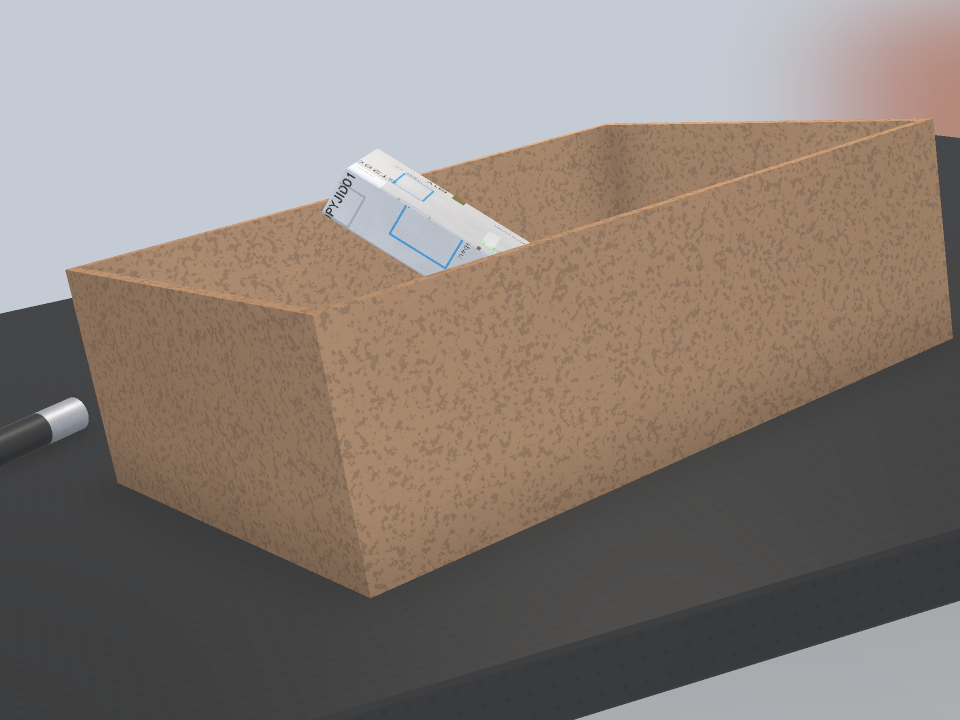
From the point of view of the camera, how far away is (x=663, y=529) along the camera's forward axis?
63.2cm

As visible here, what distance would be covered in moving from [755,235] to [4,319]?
835 mm

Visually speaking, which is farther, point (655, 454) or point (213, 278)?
point (213, 278)

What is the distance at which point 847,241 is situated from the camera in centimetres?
76.0

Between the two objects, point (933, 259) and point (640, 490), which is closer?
point (640, 490)

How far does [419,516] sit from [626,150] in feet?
1.396

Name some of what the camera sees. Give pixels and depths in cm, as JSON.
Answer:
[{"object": "battery", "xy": [41, 429], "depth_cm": 90.6}]

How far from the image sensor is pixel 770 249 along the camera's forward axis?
2.390ft

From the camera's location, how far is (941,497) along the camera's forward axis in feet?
2.019

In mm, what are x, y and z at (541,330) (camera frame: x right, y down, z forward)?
(26, -13, 651)

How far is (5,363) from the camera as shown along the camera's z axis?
3.829 ft

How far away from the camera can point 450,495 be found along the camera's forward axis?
63.2cm

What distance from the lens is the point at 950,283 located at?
0.928 metres

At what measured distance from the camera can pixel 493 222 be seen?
2.633 ft

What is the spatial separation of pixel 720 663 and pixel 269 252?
0.398 meters

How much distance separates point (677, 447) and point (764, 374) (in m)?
0.064

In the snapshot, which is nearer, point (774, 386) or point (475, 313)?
point (475, 313)

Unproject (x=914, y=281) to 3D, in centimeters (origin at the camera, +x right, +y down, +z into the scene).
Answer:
(22.8, -4.1, 79.5)
